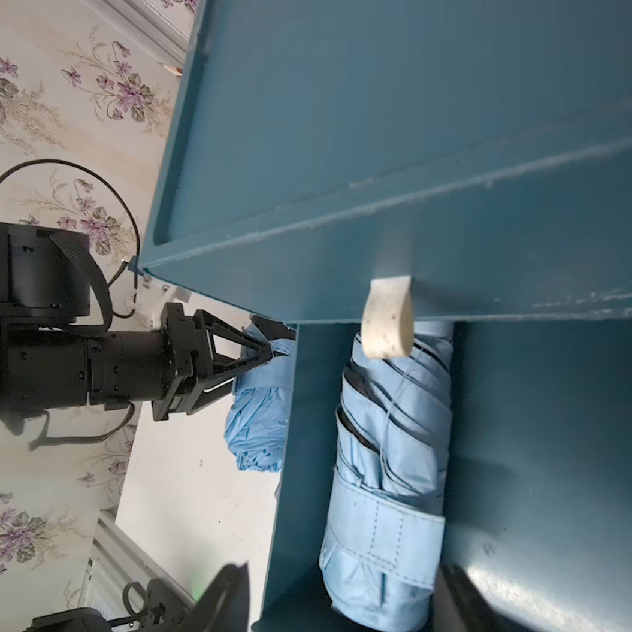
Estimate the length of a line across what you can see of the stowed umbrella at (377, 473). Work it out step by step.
Actual span ≈ 5.4 cm
Endpoints: (333, 468), (445, 481)
Span in pixels = √((445 - 333)² + (481 - 468)²) = 113 px
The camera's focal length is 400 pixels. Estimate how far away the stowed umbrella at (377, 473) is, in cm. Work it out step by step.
Depth = focal length · actual span / span in pixels = 400 · 5.4 / 113 = 19.1 cm
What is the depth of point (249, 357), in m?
0.379
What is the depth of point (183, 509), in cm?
49.6
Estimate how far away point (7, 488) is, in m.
0.566
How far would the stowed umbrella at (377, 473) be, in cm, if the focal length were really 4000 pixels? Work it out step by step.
Depth = focal length · actual span / span in pixels = 4000 · 5.4 / 113 = 191.2 cm
